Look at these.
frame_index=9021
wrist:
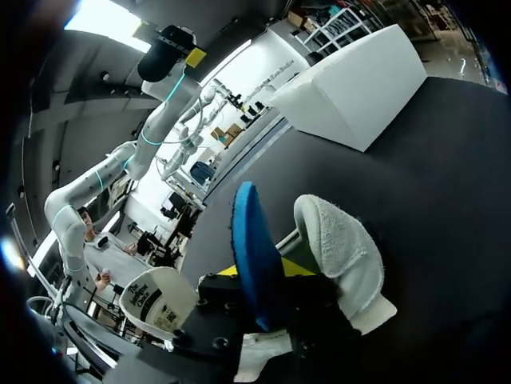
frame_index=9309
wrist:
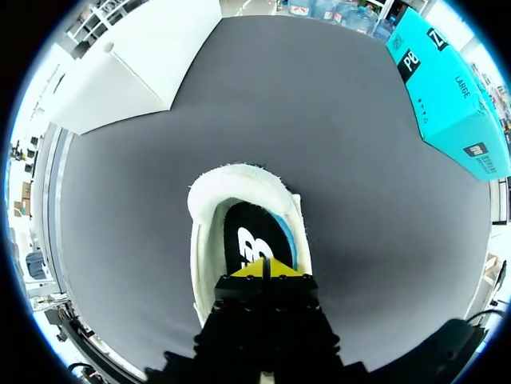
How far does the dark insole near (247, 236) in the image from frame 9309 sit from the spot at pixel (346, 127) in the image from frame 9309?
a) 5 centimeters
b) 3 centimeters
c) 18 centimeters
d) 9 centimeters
c
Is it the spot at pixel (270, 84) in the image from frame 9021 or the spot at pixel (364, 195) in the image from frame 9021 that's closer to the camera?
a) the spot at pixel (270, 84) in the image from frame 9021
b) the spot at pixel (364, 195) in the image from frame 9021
b
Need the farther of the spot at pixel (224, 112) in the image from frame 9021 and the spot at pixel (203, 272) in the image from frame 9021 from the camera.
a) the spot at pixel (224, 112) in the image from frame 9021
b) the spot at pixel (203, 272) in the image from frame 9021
a
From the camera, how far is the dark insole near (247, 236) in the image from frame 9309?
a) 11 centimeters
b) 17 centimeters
a
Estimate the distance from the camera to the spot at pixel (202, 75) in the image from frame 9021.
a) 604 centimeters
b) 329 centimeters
b
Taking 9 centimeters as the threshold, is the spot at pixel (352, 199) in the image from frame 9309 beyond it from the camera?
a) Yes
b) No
a
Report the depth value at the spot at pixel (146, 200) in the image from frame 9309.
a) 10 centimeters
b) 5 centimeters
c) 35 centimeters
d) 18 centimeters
d
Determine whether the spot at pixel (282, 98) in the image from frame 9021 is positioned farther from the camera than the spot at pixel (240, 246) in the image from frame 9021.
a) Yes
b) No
a
